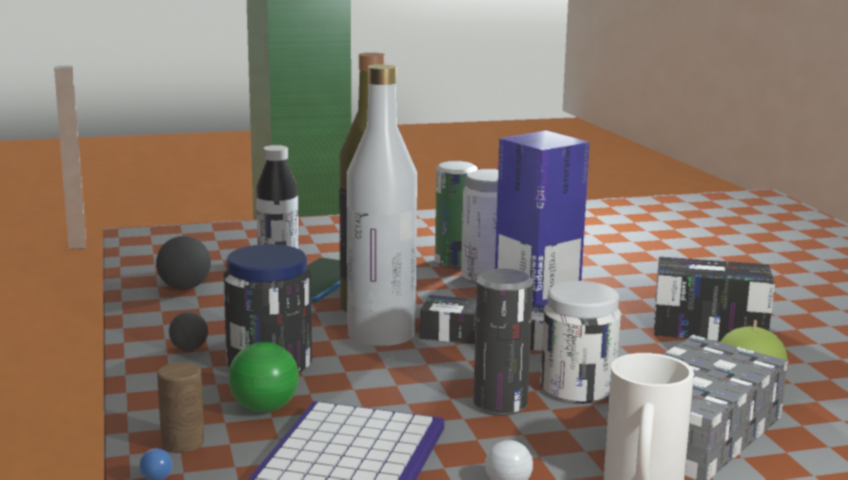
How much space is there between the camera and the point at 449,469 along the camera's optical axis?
1.007 m

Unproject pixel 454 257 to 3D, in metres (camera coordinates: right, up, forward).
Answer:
(0.040, -0.023, 1.516)

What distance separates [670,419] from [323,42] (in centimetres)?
148.5

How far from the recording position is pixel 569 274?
4.337ft

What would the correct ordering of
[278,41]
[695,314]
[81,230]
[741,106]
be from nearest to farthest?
[695,314]
[278,41]
[81,230]
[741,106]

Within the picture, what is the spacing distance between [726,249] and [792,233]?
143 mm

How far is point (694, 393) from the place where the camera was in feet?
3.346

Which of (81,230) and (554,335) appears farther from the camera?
(81,230)

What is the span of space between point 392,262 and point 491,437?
257mm

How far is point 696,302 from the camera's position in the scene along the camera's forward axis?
1.288 m

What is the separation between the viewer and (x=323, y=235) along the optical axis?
165.6 centimetres

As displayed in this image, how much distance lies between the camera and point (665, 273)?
4.224 feet

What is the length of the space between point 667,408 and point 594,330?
185 mm

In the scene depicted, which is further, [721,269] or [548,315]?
[721,269]

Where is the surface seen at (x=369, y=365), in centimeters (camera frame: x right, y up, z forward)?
(-5.7, -13.2, 121.9)

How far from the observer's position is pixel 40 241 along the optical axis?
12.821ft

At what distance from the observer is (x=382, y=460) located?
3.234 feet
